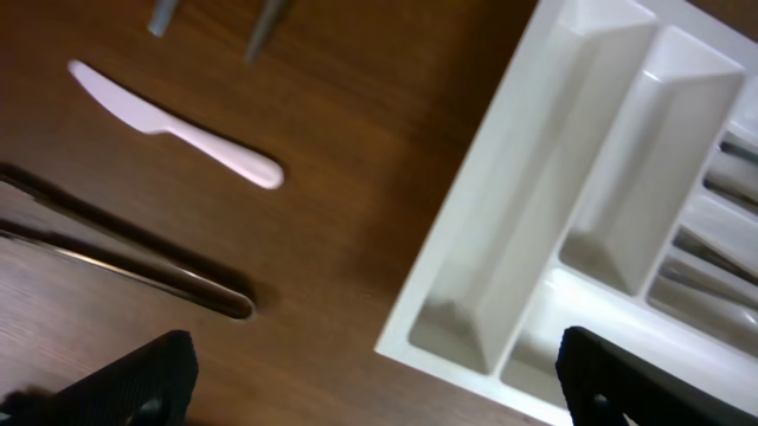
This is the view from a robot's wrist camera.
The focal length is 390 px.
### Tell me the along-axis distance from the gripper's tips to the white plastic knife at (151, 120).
8.7 in.

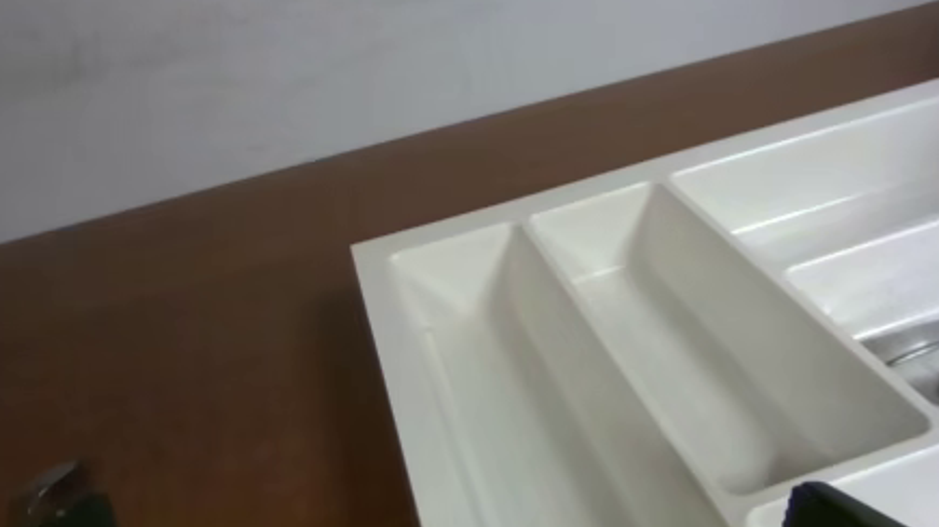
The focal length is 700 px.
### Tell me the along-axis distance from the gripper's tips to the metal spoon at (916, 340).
8.0 in.

